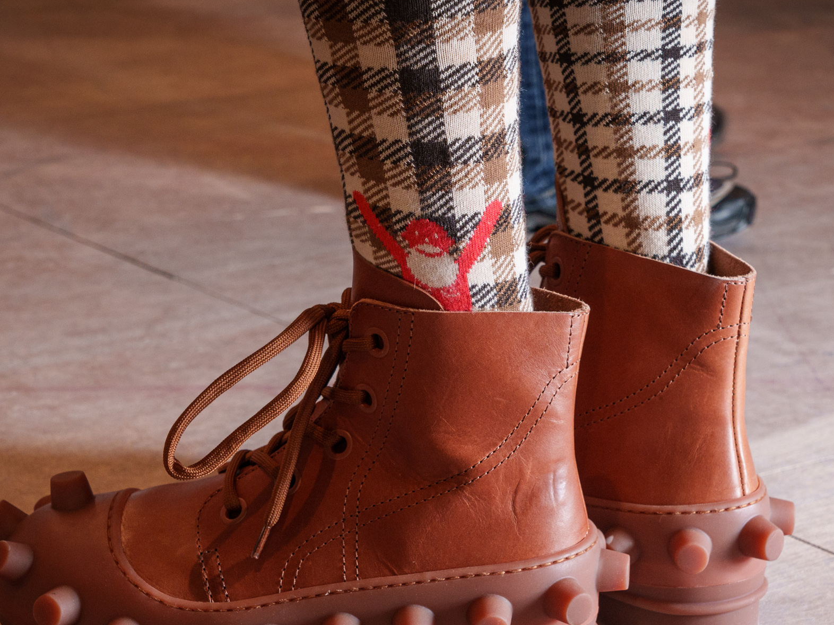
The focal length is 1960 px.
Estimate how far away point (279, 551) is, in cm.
96.9
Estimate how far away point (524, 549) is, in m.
0.946
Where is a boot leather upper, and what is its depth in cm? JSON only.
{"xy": [400, 461], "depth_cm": 95.0}
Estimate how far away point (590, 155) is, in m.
1.011
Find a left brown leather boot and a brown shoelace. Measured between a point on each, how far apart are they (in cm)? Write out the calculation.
Left brown leather boot: at (340, 524), depth ≈ 96.1 cm
Brown shoelace: at (280, 403), depth ≈ 96.2 cm
Gap in the image plane ≈ 6.6 cm
Depth gap = 96.2 - 96.1 = 0.1 cm
Straight-line distance = sqrt(gap in the image plane^2 + depth gap^2) = sqrt(6.6^2 + 0.1^2) = 6.6 cm
